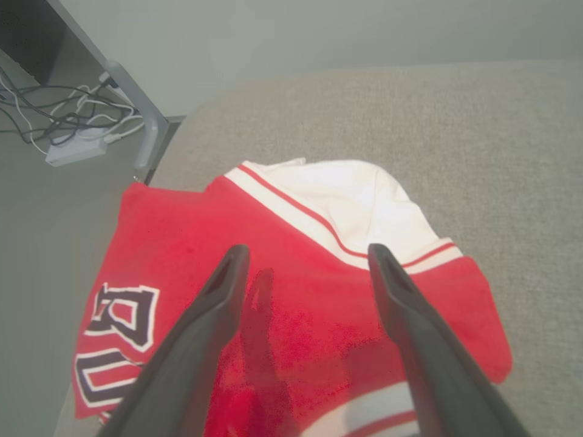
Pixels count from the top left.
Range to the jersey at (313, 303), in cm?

About 11.5 cm

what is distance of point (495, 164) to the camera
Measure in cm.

About 19.1 cm

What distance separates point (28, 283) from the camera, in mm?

About 811 mm

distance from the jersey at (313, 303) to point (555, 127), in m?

About 0.217 m

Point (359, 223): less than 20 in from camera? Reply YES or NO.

YES

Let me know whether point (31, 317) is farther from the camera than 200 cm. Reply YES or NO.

NO

